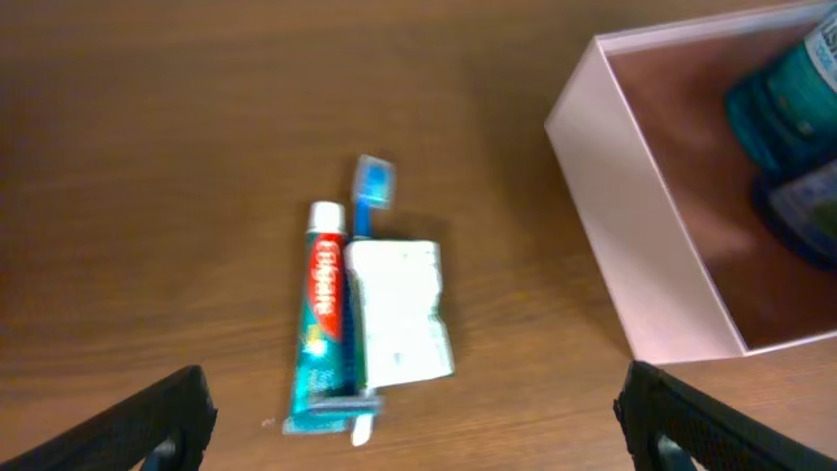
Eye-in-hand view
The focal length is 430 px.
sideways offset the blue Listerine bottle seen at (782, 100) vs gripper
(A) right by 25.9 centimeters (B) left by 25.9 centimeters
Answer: A
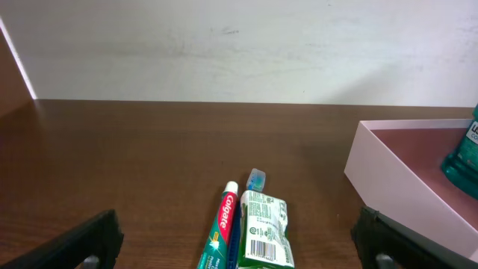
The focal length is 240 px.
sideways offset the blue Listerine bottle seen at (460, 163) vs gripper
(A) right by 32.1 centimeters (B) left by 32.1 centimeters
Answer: A
